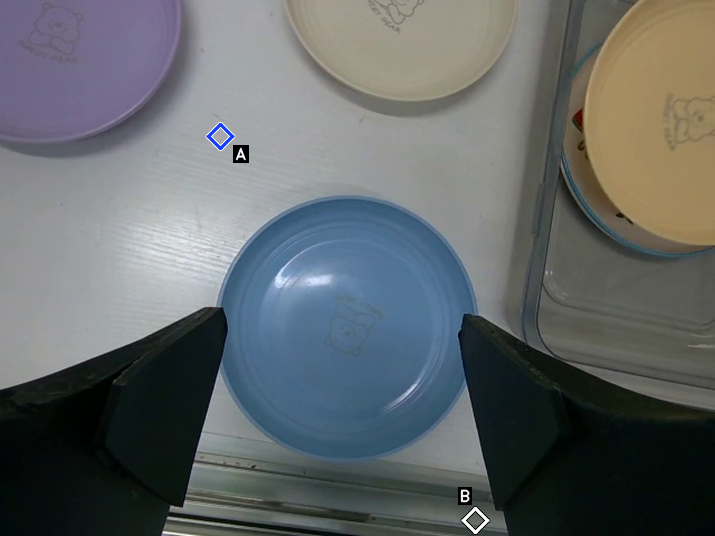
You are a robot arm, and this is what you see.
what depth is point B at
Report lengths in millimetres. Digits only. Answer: 361
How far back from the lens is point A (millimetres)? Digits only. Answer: 349
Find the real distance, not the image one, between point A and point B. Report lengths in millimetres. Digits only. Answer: 377
